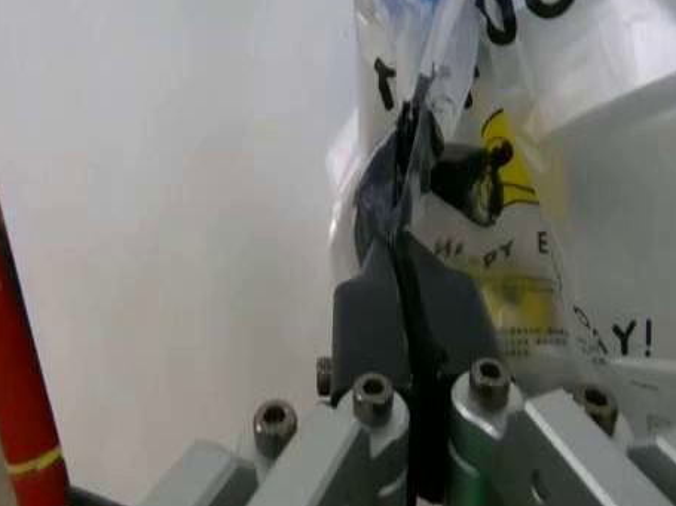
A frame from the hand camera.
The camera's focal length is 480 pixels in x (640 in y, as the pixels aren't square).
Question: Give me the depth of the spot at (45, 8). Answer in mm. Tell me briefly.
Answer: The depth is 645 mm.

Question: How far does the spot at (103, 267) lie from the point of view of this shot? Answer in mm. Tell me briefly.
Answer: 705 mm.

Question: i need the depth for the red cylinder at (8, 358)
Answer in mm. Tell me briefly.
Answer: Looks like 852 mm.

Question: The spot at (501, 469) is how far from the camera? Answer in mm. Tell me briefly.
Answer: It's 83 mm away.

